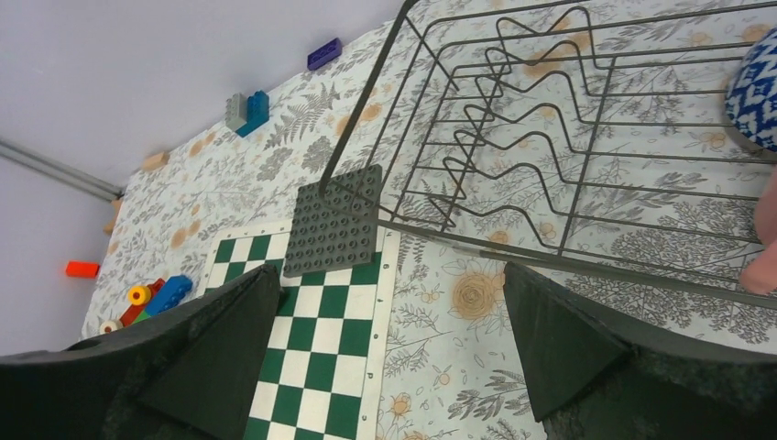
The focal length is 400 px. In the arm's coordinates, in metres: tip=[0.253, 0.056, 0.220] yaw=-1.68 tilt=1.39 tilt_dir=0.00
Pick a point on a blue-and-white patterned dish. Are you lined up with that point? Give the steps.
Blue-and-white patterned dish: at (751, 95)
Going straight down, the gripper lands at: (530, 358)
Offset right in the image: about 0.183 m
Offset up in the image: about 0.147 m
Image right, in the arm's axes = (cos(yaw), sin(yaw)) = (cos(-1.68), sin(-1.68)) = (-0.109, -0.994)
Image up, in the arm's axes = (-sin(yaw), cos(yaw)) = (0.994, -0.109)
Move = offset right * image right + offset up * image up = 0.183 * (-0.109, -0.994) + 0.147 * (0.994, -0.109) = (0.126, -0.198) m
Target = tip + move = (0.253, 0.056) + (0.126, -0.198) = (0.379, -0.142) m
Length of the move = sqrt(0.126^2 + (-0.198)^2) = 0.235 m
Lined up (within 0.02 m)? 0.235 >= 0.02, so no
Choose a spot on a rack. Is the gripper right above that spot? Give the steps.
Rack: at (557, 141)
Going straight down, the gripper lands at: (530, 358)
Offset right in the image: about 0.057 m
Offset up in the image: about 0.195 m
Image right, in the arm's axes = (cos(yaw), sin(yaw)) = (cos(-1.68), sin(-1.68)) = (-0.109, -0.994)
Image up, in the arm's axes = (-sin(yaw), cos(yaw)) = (0.994, -0.109)
Move = offset right * image right + offset up * image up = 0.057 * (-0.109, -0.994) + 0.195 * (0.994, -0.109) = (0.188, -0.078) m
Target = tip + move = (0.253, 0.056) + (0.188, -0.078) = (0.441, -0.022) m
Length of the move = sqrt(0.188^2 + (-0.078)^2) = 0.204 m
Lined up (within 0.02 m)? 0.204 >= 0.02, so no
